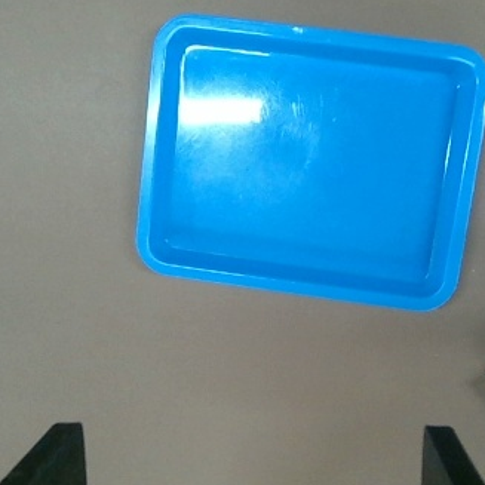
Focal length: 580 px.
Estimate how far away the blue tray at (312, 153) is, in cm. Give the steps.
Actual span: about 33.0 cm
Edges: (146, 139), (473, 182)
Span in pixels = sqrt((473 - 146)^2 + (182 - 139)^2) = 330 px
Depth = focal length * actual span / span in pixels = 580 * 33.0 / 330 = 58.0 cm
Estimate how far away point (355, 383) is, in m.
0.633
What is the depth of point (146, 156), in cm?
58.6
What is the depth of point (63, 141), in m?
0.614
